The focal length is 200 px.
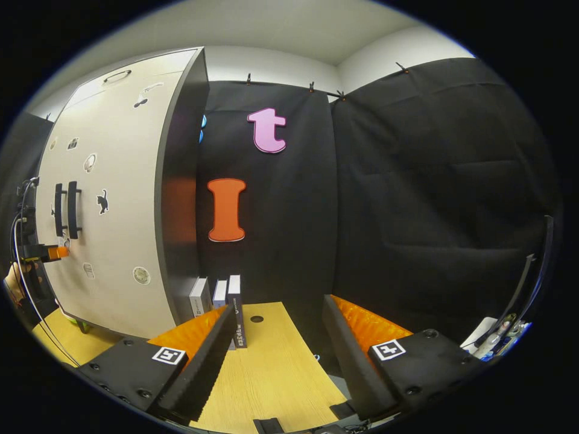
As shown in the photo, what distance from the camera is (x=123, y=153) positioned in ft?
0.953

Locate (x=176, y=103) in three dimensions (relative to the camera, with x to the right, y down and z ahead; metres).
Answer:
(-0.267, -0.321, 0.331)

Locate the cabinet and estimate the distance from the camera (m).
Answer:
[122, 211], 0.301 m

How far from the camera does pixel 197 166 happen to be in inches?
31.83

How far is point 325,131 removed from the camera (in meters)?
0.995

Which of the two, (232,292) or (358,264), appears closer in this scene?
(232,292)

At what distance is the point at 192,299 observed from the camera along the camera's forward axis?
0.480 m

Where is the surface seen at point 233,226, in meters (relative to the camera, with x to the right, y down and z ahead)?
(-0.261, 0.049, 0.864)

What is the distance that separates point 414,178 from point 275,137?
28.08 inches

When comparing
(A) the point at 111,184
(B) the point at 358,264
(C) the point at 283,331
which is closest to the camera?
(A) the point at 111,184

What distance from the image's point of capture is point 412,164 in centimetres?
68.0

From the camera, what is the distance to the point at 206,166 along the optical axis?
32.44 inches

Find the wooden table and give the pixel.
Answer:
(273, 374)

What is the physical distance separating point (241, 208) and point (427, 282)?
92.2 centimetres

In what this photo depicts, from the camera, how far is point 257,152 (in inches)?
35.47

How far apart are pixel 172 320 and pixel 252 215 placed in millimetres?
637

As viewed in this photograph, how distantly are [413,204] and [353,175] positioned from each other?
0.364m

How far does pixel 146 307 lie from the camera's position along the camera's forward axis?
325 millimetres

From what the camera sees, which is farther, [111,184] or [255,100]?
[255,100]
